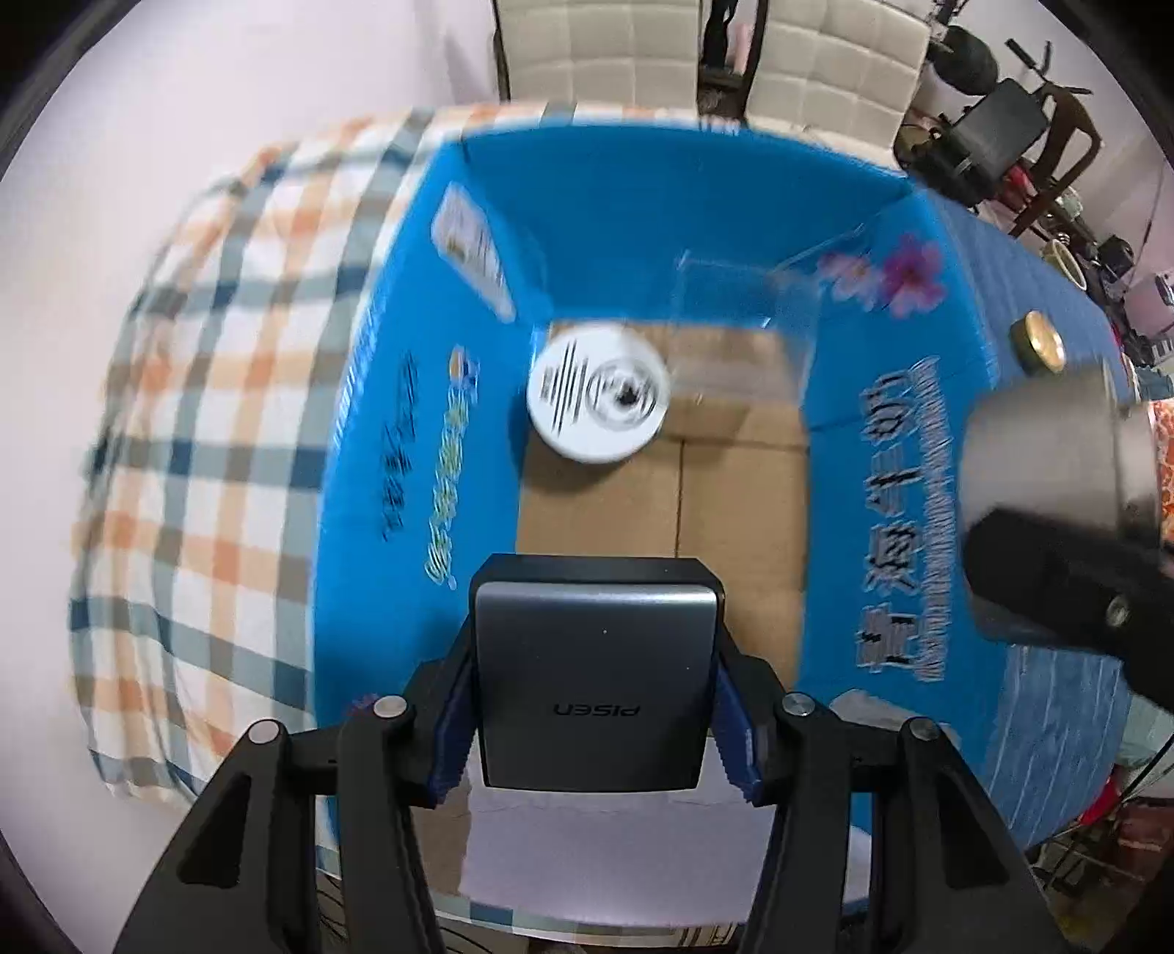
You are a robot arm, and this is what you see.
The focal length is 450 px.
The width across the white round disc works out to 2.8 inches.
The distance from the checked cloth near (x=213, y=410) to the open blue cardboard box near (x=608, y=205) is 13.1 inches.
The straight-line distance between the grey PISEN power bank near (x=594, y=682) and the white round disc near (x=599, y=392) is 6.0 inches.
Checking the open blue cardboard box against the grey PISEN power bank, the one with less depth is the grey PISEN power bank.
